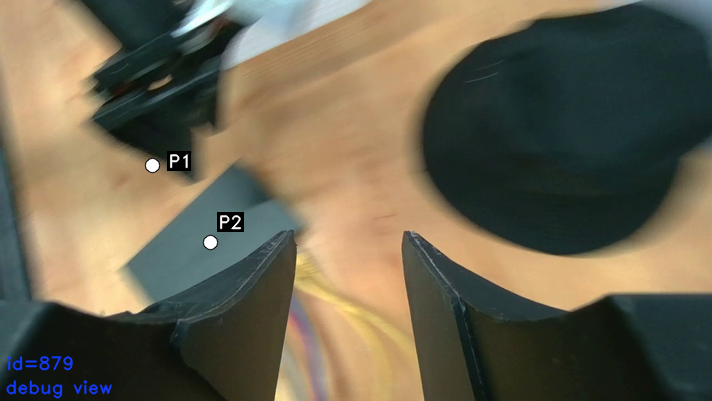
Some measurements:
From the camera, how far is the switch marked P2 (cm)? 34.7cm.
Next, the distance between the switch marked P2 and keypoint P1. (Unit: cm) 13.0cm.
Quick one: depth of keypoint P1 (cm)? 40.0cm.
